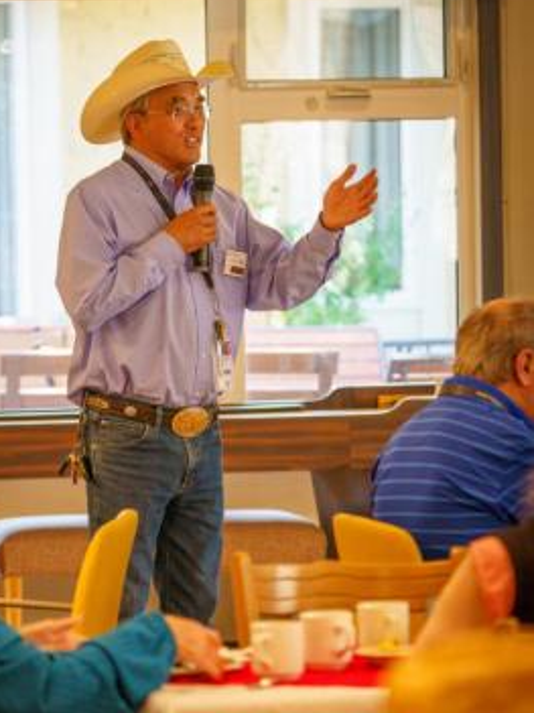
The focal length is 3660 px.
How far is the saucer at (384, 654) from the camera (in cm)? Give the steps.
Edges: (355, 655), (408, 652)
Physical size ≈ 8.4 cm
Apparent size = √((408 - 355)² + (655 - 652)²) = 53 px
Distance from the camera = focal length × physical size / apparent size = 3660 × 8.4 / 53 = 580.1 cm
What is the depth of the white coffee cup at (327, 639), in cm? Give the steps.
Edges: (327, 610), (327, 668)
Physical size ≈ 9.1 cm
Apparent size = 668 - 610 = 58 px
Distance from the camera = focal length × physical size / apparent size = 3660 × 9.1 / 58 = 574.2 cm
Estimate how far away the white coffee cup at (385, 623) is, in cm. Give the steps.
Edges: (355, 625), (410, 625)
Physical size ≈ 8.9 cm
Apparent size = 410 - 355 = 55 px
Distance from the camera = focal length × physical size / apparent size = 3660 × 8.9 / 55 = 592.3 cm
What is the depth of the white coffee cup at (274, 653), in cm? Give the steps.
Edges: (278, 619), (278, 679)
Physical size ≈ 9.0 cm
Apparent size = 679 - 619 = 60 px
Distance from the camera = focal length × physical size / apparent size = 3660 × 9.0 / 60 = 549.0 cm
